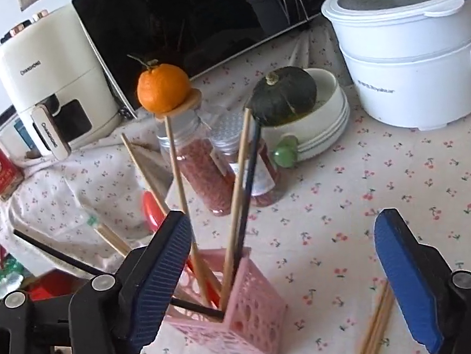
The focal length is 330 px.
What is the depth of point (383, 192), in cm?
38.3
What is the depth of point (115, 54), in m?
0.515
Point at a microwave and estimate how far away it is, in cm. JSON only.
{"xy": [196, 8], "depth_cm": 53.8}
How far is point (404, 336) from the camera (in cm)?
23.7
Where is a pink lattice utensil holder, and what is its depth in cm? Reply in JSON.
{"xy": [252, 312], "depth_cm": 24.8}
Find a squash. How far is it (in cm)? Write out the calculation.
Pixel: (285, 92)
Edge pixels: (269, 72), (293, 120)
Apparent size = sqrt((293 - 269)^2 + (120 - 72)^2) = 54 px
Physical size ≈ 7.7 cm
Depth = focal length * physical size / apparent size = 330 * 7.7 / 54 = 47.1 cm
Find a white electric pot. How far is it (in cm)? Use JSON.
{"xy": [417, 57], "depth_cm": 36.2}
